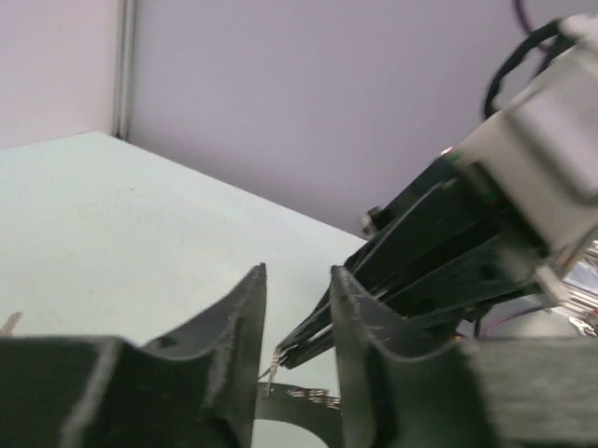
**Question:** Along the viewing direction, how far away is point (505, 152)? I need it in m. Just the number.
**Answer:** 0.14

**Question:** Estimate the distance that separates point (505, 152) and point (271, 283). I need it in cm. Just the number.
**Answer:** 44

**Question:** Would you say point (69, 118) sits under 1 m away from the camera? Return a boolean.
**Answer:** True

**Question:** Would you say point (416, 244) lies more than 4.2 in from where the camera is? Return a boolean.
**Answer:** True

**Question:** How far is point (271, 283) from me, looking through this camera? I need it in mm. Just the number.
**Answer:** 546

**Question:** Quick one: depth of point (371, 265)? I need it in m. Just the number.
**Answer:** 0.18

